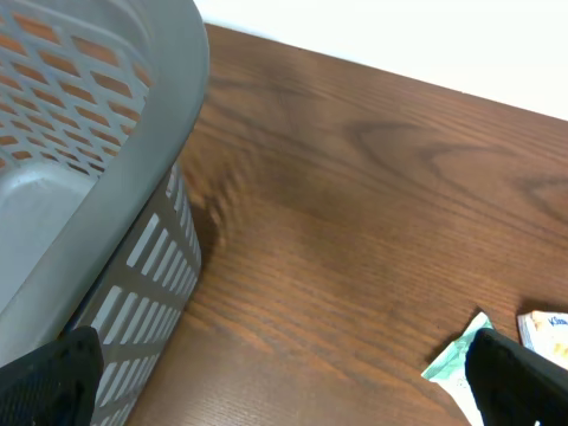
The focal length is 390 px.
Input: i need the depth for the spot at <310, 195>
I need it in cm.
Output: The distance between the lens and the spot at <310, 195> is 41.2 cm.
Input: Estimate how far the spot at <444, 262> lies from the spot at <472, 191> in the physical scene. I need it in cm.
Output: distance from the spot at <472, 191> to the spot at <444, 262> is roughly 8.9 cm
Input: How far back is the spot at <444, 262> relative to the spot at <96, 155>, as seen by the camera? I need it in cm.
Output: Behind the spot at <96, 155>, at a greater camera distance, sits the spot at <444, 262>, by 5.4 cm.
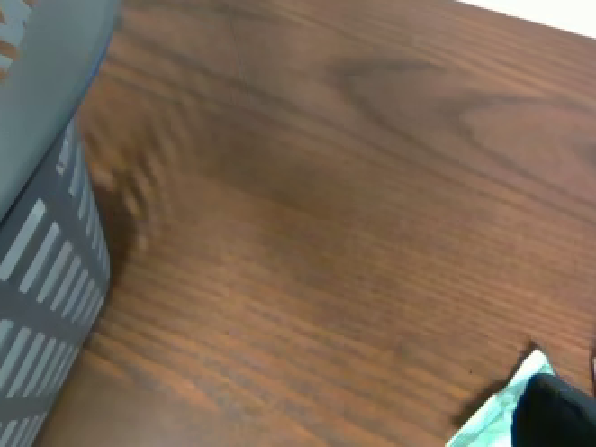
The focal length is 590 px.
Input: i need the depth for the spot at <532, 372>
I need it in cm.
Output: The distance between the lens and the spot at <532, 372> is 38.7 cm.
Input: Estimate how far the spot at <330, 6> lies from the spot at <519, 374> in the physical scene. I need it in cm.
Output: distance from the spot at <519, 374> to the spot at <330, 6> is roughly 29.7 cm
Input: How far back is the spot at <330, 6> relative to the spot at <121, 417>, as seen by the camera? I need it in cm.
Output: Behind the spot at <121, 417>, at a greater camera distance, sits the spot at <330, 6>, by 10.9 cm.
